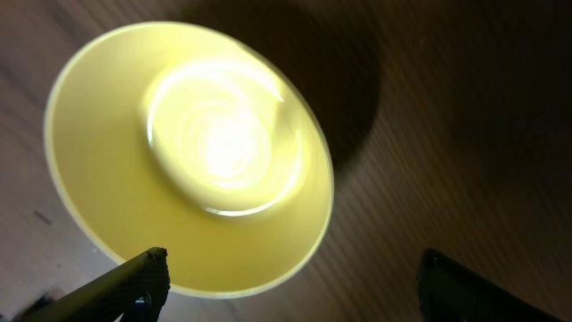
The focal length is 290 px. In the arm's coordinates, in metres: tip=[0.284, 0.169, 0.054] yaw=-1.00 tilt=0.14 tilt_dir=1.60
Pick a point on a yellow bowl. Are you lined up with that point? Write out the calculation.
Yellow bowl: pixel (189, 152)
Spot straight below the gripper: (299, 185)
Error right in the image ≈ -0.061 m
Error up in the image ≈ 0.012 m
Image right, in the arm's axes = (cos(yaw), sin(yaw)) = (cos(-1.00), sin(-1.00)) = (0.540, -0.841)
Image up, in the arm's axes = (-sin(yaw), cos(yaw)) = (0.841, 0.540)
Move = error right × image right + error up × image up = -0.061 × (0.540, -0.841) + 0.012 × (0.841, 0.540) = (-0.023, 0.058) m
Target = tip + move = (0.284, 0.169) + (-0.023, 0.058) = (0.261, 0.227) m
Distance to move = √((-0.023)² + 0.058²) = 0.062 m
Lined up (within 0.02 m)? 0.062 ≥ 0.02, so no
